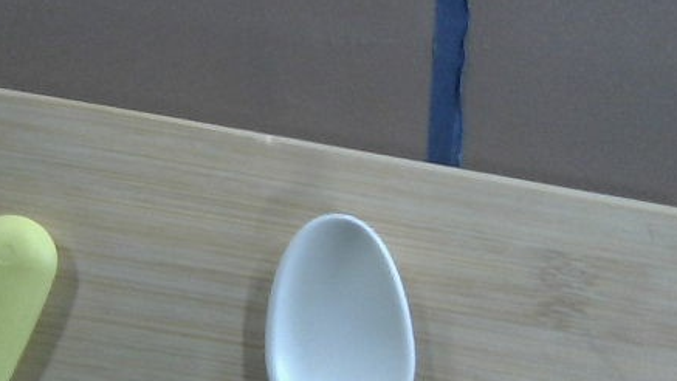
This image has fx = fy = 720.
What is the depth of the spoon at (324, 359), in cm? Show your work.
Real span ≈ 3.4 cm
Opposite edges: (267, 359), (414, 359)
Apparent span = 414 − 267 = 147 px
Distance = focal length × real span ÷ apparent span = 720 × 3.4 ÷ 147 = 16.7 cm
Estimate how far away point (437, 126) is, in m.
0.195
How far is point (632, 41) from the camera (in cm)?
20.1
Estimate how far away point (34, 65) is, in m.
0.193
